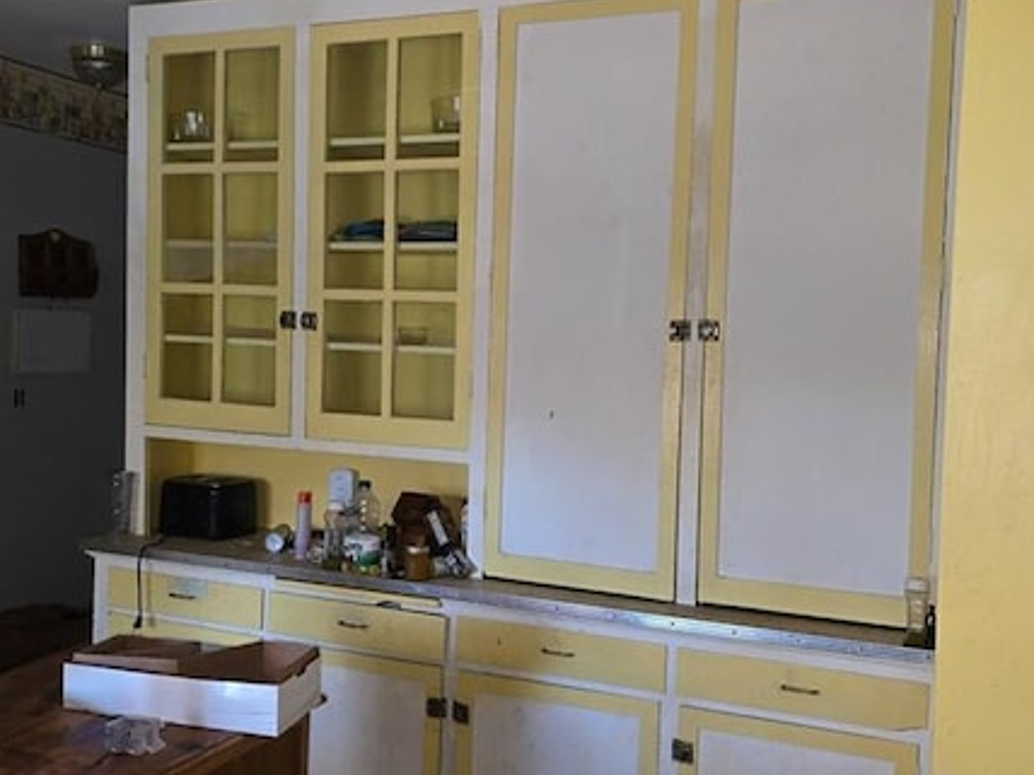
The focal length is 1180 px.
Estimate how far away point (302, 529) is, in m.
3.273
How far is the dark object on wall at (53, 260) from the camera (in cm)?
447.7
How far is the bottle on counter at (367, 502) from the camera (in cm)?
337.7
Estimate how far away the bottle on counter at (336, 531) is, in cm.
322.9
